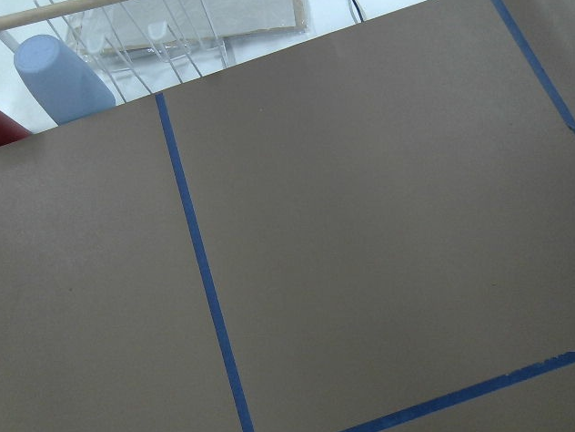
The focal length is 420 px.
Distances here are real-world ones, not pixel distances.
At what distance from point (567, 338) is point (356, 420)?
0.669 feet

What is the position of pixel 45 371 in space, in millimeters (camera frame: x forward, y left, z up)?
(413, 238, -152)

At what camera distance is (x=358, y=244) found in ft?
1.382

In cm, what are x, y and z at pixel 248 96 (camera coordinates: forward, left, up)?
(48.0, 4.4, 13.5)

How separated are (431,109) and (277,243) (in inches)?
8.61

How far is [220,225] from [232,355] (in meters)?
0.130

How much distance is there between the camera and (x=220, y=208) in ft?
1.459

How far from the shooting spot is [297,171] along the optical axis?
17.66 inches

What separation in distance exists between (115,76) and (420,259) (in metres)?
0.479

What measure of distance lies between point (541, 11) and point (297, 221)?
0.366 metres

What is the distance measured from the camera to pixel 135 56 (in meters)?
0.613

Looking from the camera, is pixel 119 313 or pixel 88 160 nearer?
pixel 119 313

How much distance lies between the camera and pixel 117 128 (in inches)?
19.03

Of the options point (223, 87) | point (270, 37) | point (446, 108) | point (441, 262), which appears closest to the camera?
point (441, 262)

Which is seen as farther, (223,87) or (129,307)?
(223,87)

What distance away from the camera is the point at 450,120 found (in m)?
0.449

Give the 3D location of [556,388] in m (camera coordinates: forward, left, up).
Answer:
(0.369, -0.236, -0.152)

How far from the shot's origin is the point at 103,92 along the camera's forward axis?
0.509 meters

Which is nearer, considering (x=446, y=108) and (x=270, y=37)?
(x=446, y=108)

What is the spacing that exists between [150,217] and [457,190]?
1.044 ft

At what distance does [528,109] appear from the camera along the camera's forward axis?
44.4 cm

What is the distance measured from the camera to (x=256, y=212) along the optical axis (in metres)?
0.440

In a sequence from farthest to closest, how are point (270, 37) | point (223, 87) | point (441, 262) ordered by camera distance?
point (270, 37) > point (223, 87) > point (441, 262)
